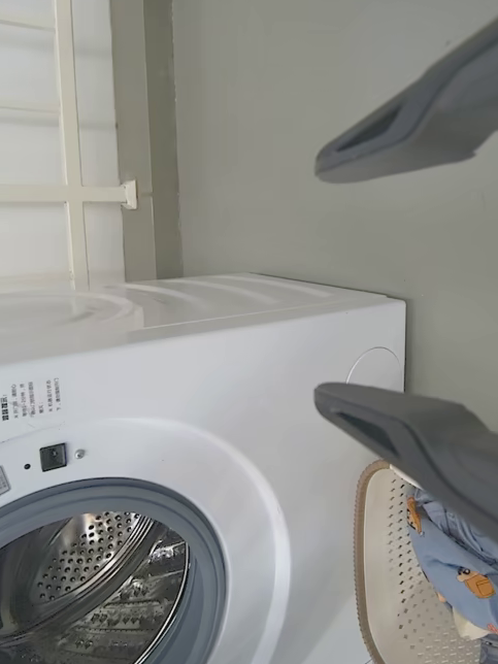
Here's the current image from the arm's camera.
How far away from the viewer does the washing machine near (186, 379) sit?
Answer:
Looks like 48.3 centimeters.
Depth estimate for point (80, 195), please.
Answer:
It's 119.3 centimeters away.
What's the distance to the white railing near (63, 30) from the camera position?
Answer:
Its depth is about 110.2 centimeters.
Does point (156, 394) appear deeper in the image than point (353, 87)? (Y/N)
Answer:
N
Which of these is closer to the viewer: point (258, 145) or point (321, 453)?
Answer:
Looks like point (321, 453).
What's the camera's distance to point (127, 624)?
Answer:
Close to 63.3 centimeters.
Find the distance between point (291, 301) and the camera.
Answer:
It's about 62.5 centimeters away.
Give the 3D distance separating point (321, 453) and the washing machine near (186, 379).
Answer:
They're about 20.3 centimeters apart.
